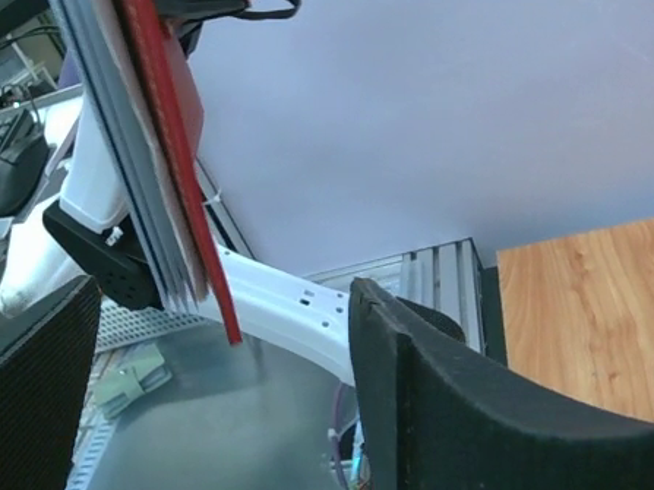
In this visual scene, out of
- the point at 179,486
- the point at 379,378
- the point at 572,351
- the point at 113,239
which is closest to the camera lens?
the point at 379,378

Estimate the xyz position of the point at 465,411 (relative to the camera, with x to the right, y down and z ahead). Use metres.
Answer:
(0.016, 0.019, 0.077)

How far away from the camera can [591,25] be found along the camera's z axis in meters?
0.660

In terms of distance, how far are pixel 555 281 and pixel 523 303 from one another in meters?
0.045

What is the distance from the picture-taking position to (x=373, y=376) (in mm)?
113

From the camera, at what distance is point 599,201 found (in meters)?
0.774

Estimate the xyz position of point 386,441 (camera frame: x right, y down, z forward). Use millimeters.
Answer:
(9, 31, 102)

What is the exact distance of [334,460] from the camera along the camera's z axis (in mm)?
628

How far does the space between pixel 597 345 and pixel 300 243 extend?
393 mm

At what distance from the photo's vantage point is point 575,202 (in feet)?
2.555

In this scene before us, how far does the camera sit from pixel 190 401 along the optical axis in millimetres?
782

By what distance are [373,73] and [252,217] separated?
0.264m

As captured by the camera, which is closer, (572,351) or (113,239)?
(113,239)

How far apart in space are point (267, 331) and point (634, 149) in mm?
468

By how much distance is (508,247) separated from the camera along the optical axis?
32.71 inches

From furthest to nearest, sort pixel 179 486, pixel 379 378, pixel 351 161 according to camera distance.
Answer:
pixel 351 161
pixel 179 486
pixel 379 378

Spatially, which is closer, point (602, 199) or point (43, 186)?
point (43, 186)

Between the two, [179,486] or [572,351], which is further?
[179,486]

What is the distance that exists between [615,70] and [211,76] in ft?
1.453

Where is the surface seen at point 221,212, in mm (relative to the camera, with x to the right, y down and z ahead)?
(-144, -44, 839)

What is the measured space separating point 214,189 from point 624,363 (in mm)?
507

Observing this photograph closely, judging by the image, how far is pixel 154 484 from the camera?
0.693 meters

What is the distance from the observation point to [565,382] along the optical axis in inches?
23.88
